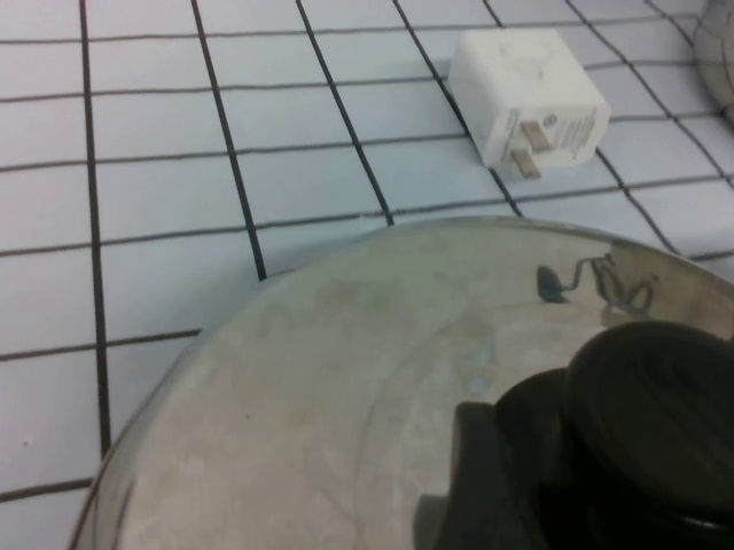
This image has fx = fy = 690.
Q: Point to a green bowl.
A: The camera can't see the green bowl from here.
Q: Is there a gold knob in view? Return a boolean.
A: False
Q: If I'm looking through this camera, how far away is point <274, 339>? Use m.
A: The depth is 0.153 m.
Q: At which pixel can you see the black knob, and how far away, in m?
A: <655, 424>, 0.091 m
